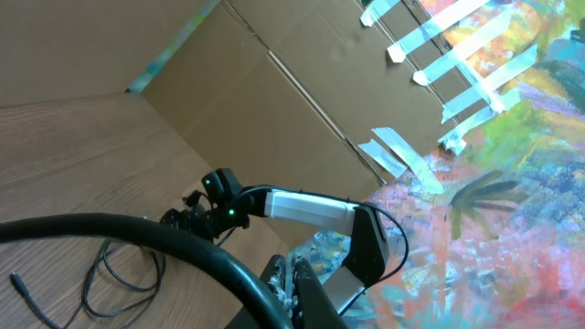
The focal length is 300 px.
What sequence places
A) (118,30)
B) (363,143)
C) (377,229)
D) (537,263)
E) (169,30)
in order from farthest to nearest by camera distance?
(537,263) → (363,143) → (169,30) → (118,30) → (377,229)

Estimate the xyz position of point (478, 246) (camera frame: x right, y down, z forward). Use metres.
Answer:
(0.694, 0.304, 1.105)

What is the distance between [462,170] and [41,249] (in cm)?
114.4

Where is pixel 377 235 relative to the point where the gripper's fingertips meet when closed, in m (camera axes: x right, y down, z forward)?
(0.147, 0.088, 0.418)

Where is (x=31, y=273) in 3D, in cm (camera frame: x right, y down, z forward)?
(-41.5, 17.2, 46.6)

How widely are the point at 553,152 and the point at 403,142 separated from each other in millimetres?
489

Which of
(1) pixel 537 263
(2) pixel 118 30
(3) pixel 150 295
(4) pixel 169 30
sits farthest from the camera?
(1) pixel 537 263

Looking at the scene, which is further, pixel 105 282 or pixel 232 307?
pixel 232 307

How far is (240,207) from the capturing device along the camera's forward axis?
61.4 centimetres

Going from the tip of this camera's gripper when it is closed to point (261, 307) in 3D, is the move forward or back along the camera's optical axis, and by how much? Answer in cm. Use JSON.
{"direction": "back", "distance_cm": 3.6}

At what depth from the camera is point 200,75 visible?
1009 mm

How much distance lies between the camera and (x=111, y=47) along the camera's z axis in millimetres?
736

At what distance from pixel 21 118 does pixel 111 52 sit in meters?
0.252

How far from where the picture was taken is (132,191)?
736 millimetres

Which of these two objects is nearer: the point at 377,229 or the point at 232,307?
the point at 377,229

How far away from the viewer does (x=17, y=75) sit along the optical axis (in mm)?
581

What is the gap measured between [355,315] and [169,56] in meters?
1.245

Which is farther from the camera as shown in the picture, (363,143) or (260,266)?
(363,143)

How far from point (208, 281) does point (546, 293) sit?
127.0 cm

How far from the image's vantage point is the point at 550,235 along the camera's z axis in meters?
1.063

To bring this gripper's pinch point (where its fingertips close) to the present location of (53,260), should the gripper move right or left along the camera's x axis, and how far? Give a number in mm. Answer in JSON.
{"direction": "left", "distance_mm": 409}

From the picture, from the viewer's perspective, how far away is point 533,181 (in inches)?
39.72

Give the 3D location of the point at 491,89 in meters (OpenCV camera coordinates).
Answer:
(0.624, -0.240, 0.929)

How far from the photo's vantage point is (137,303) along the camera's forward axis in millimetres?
562

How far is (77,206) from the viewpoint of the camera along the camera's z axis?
596mm

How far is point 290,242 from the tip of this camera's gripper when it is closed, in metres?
1.105

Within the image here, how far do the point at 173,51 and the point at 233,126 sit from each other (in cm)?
31.6
